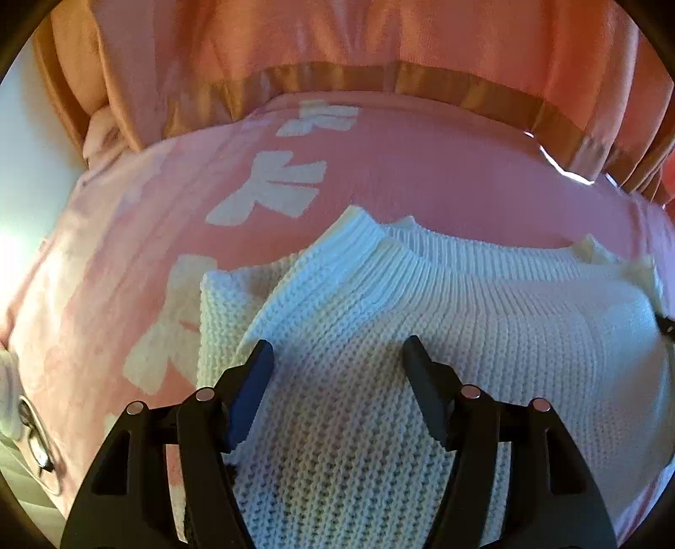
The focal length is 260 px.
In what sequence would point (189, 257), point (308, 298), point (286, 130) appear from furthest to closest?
point (286, 130) → point (189, 257) → point (308, 298)

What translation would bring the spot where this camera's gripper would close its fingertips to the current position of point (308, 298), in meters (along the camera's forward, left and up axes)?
(0.001, 0.016, 0.023)

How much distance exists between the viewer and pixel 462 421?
2.55 inches

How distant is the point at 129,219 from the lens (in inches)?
8.12

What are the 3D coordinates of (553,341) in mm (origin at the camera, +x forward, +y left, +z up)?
(106, -120, -37)

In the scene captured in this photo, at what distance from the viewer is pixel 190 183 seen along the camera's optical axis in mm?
230

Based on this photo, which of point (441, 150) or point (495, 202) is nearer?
point (495, 202)

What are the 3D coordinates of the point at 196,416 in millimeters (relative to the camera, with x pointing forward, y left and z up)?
(61, 43, -43)

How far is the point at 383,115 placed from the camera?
0.29 meters

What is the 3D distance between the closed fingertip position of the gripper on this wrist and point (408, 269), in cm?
5.9

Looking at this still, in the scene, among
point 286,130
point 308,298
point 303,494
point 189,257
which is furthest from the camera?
point 286,130

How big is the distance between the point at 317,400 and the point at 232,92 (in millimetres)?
360

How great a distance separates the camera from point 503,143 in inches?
10.54

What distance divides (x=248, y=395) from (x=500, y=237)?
0.20 m

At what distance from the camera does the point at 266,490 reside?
3.12 inches

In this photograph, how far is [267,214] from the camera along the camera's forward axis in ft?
0.66

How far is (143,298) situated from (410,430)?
0.656 ft

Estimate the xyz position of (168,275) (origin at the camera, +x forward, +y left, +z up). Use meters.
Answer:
(0.170, 0.134, 0.000)

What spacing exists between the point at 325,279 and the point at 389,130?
0.23 metres

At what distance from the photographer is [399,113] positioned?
0.29 m

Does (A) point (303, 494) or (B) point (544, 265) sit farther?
(B) point (544, 265)

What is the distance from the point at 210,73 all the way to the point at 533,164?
1.435 feet

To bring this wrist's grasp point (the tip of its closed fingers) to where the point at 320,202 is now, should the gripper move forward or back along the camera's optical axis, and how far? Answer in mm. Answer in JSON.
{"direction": "forward", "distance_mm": 76}

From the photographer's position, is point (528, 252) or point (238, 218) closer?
point (528, 252)

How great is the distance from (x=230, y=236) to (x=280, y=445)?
155mm

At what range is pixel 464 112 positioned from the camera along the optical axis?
0.29m

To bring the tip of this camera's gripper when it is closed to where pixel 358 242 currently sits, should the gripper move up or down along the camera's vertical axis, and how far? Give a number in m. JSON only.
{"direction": "up", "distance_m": 0.054}
